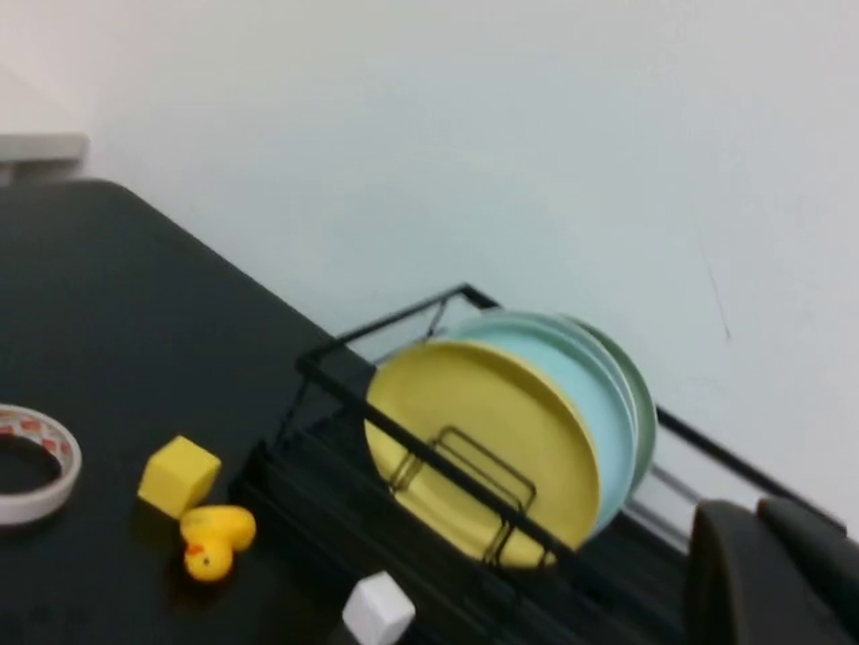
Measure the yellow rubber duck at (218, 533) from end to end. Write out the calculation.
Physical span: about 4.6 cm
Edges: (218, 505), (218, 579)
Span in the image = 579 - 505 = 74 px
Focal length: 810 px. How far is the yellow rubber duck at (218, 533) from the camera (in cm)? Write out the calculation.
Distance = focal length * physical span / span in the image = 810 * 4.6 / 74 = 50.4 cm
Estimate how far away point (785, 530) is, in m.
0.103
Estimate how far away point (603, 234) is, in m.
0.731
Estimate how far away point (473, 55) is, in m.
0.731
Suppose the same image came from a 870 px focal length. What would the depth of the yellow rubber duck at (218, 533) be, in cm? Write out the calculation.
Distance = focal length * physical span / span in the image = 870 * 4.6 / 74 = 54.1 cm
